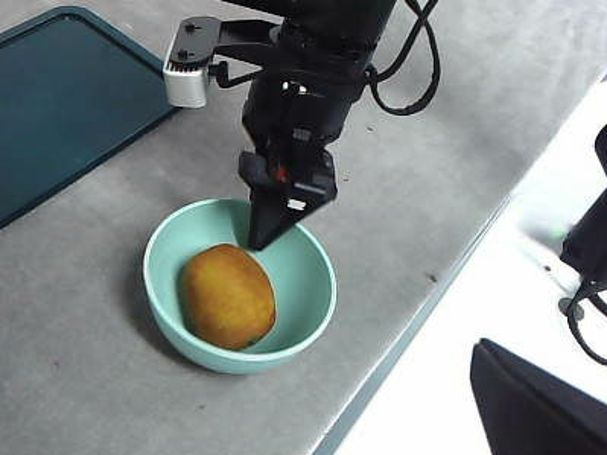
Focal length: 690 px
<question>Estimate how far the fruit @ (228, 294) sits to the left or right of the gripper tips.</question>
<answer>0.2 inches to the right.</answer>
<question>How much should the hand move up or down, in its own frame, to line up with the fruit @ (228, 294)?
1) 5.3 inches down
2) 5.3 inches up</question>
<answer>1) 5.3 inches down</answer>
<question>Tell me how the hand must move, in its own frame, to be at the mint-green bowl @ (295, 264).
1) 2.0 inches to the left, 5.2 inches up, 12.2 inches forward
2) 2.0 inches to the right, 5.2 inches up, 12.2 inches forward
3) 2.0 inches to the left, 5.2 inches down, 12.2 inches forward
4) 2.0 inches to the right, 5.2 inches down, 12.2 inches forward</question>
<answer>4) 2.0 inches to the right, 5.2 inches down, 12.2 inches forward</answer>
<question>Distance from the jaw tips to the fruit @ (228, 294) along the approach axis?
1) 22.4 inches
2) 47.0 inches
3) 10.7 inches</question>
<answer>3) 10.7 inches</answer>
